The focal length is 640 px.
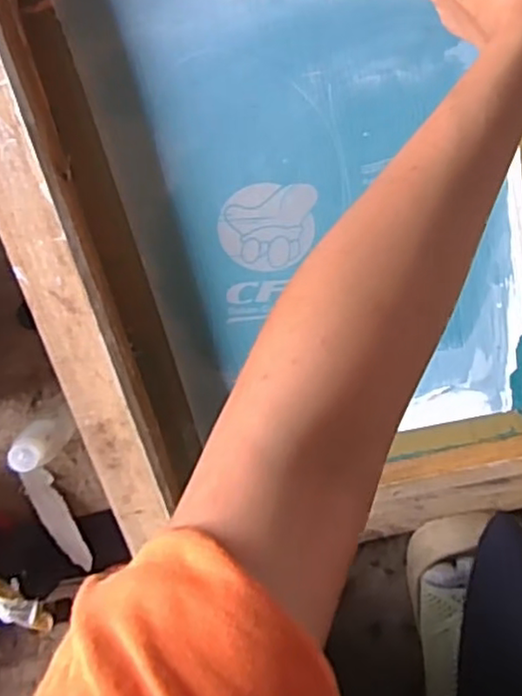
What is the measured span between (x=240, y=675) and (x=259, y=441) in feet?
0.183

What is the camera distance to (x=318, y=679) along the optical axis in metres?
0.185

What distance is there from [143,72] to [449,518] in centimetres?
37.8

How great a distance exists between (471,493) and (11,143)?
1.286ft

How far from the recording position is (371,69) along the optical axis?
356 mm

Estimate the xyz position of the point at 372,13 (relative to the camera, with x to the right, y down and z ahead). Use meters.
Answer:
(0.066, -0.200, 0.338)

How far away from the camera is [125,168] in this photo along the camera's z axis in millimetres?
400

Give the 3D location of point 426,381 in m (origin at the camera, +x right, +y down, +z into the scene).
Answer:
(0.127, 0.018, 0.480)

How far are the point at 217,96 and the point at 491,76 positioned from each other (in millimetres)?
185

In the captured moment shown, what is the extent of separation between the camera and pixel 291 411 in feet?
0.665

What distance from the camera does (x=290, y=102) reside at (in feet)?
1.214

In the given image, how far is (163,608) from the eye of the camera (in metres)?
0.183

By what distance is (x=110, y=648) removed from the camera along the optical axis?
183mm

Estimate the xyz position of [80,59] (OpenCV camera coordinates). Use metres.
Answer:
(-0.105, -0.174, 0.365)

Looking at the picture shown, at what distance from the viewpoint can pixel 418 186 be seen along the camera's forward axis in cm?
22.7

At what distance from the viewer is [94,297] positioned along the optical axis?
41.5cm
